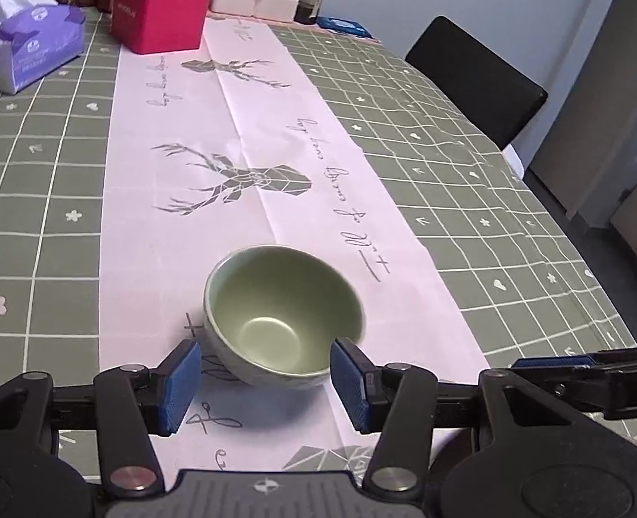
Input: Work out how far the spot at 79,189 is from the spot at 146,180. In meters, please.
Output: My estimate is 0.063 m.
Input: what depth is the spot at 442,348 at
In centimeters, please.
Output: Maybe 35.0 cm.
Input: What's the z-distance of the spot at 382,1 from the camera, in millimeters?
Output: I'd say 1012 mm.
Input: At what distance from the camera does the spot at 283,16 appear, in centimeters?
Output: Depth: 88.2 cm.
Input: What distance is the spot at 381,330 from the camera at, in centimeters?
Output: Around 34.2 cm.
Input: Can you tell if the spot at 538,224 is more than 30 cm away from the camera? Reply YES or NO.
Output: YES
